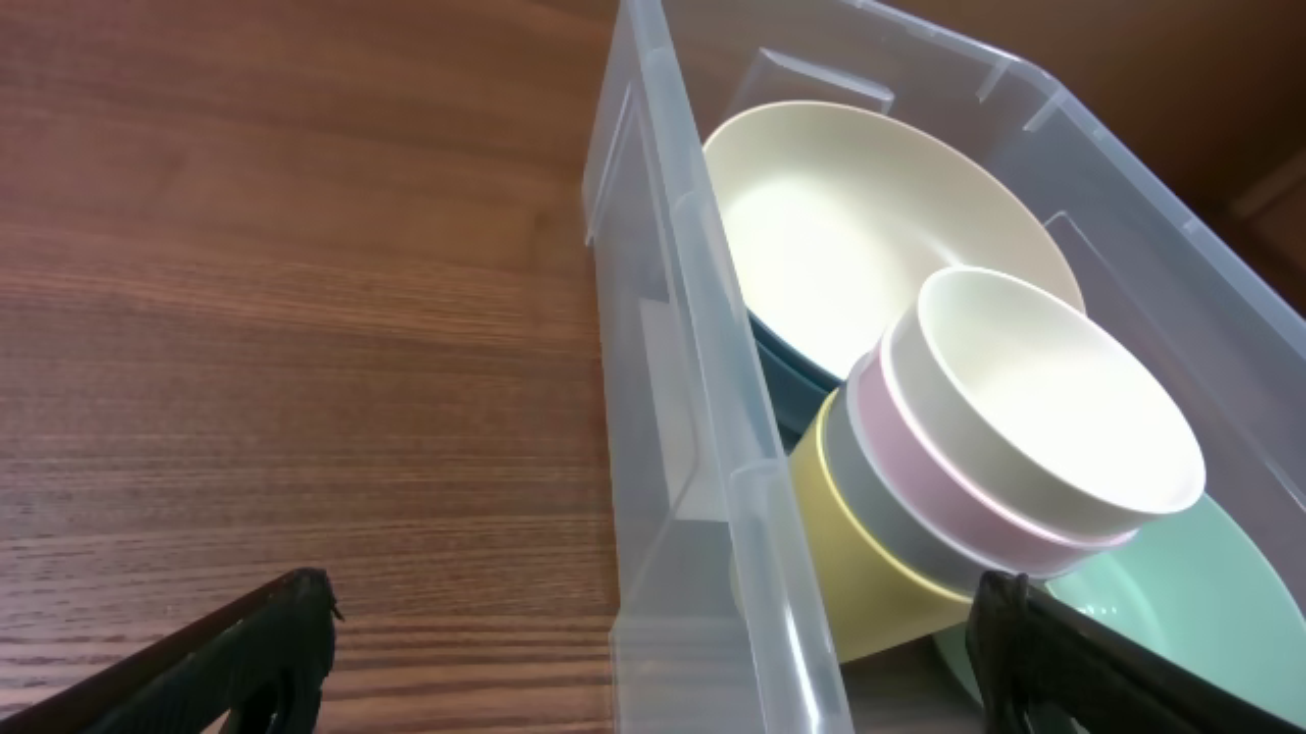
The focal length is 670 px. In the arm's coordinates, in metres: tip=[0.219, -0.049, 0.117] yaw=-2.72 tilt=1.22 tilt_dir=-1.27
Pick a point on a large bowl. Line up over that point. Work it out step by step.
Large bowl: pixel (858, 204)
Going straight down, the gripper lands: below the picture
Error right in the picture ≈ 0.148 m
Error up in the picture ≈ 0.286 m
Picture right, in the arm's axes = (cos(yaw), sin(yaw)) = (cos(-2.72), sin(-2.72)) = (-0.912, -0.409)
Picture up, in the arm's axes = (-sin(yaw), cos(yaw)) = (0.409, -0.912)
Move = error right × picture right + error up × picture up = 0.148 × (-0.912, -0.409) + 0.286 × (0.409, -0.912) = (-0.018, -0.321) m
Target = tip + move = (0.219, -0.049) + (-0.018, -0.321) = (0.201, -0.370) m
Length of the move = √((-0.018)² + (-0.321)²) = 0.322 m
Lined up before moving (within 0.02 m)? 0.322 ≥ 0.02, so no
